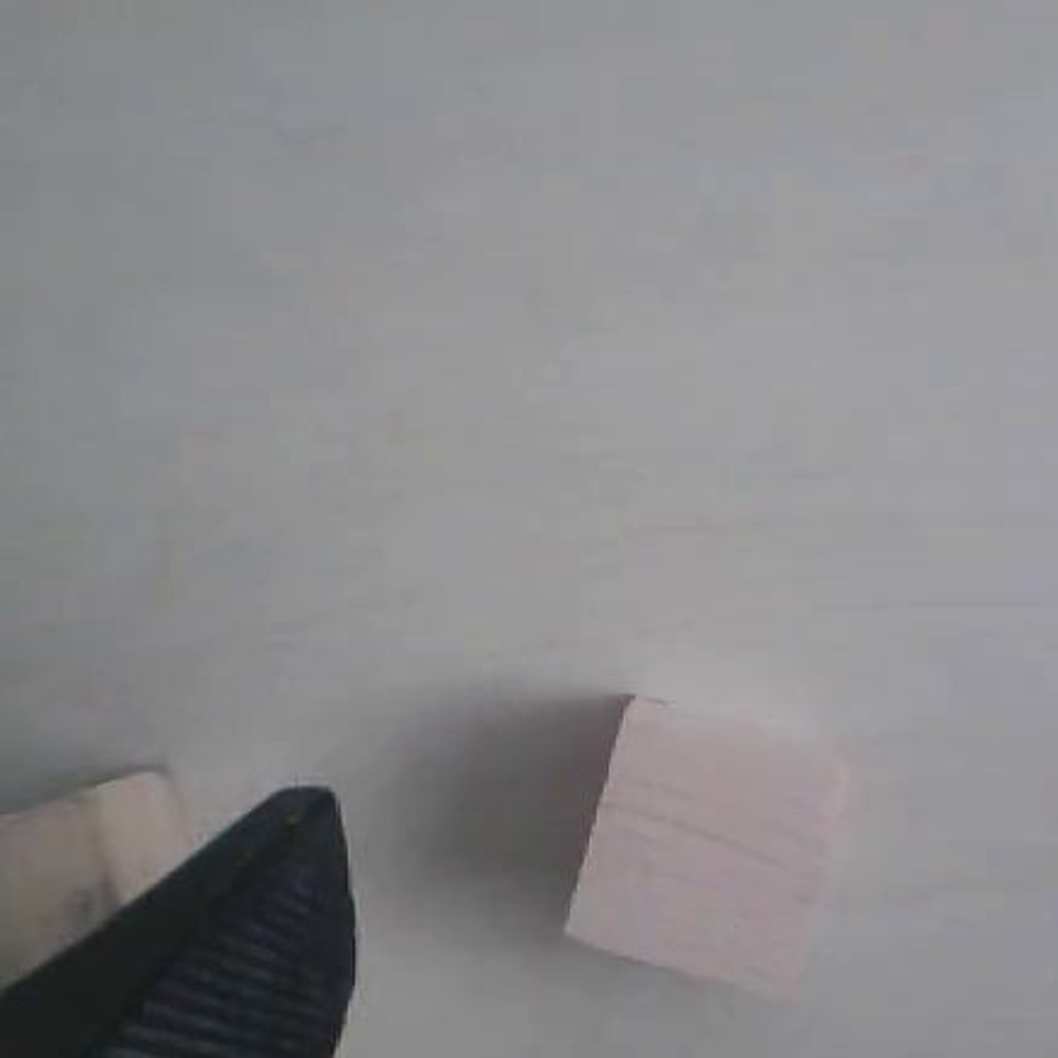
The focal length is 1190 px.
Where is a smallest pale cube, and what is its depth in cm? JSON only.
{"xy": [721, 815], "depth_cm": 20.2}
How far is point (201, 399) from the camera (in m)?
0.251
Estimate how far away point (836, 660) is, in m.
0.241
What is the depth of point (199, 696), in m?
0.245
